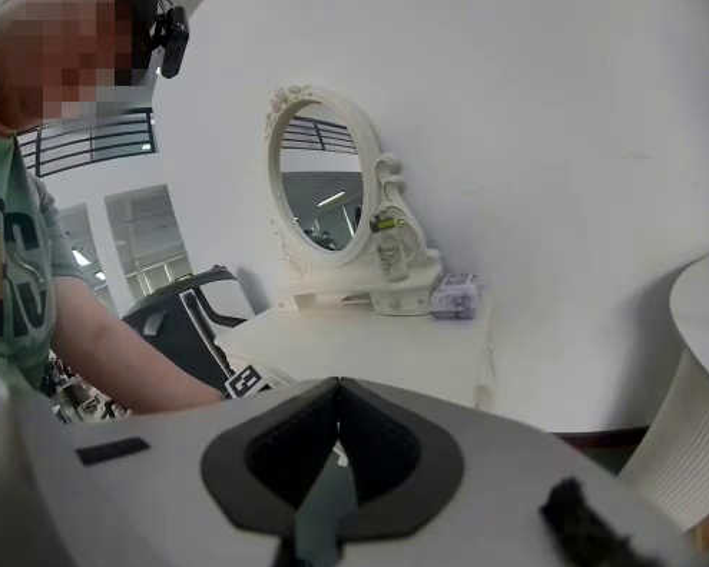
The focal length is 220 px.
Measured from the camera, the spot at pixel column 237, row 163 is 98.6 centimeters away.
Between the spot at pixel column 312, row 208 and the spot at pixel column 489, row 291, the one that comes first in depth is the spot at pixel column 489, row 291.
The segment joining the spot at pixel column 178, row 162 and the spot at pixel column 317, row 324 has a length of 217.3 centimeters.
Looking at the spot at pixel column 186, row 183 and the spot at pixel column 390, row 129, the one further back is the spot at pixel column 186, row 183.
